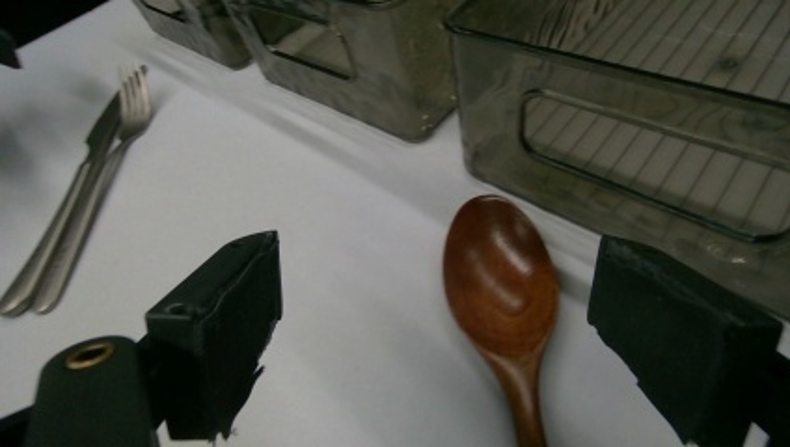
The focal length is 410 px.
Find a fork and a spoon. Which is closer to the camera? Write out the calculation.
Fork: pixel (135, 97), depth ≈ 30.8 cm
Spoon: pixel (500, 276), depth ≈ 14.7 cm
Compare the depths: 14.7 < 30.8
Closer: spoon
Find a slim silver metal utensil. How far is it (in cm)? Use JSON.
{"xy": [21, 293], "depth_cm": 21.3}
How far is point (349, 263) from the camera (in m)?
0.183
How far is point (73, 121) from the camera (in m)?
0.322
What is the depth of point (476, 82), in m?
0.151
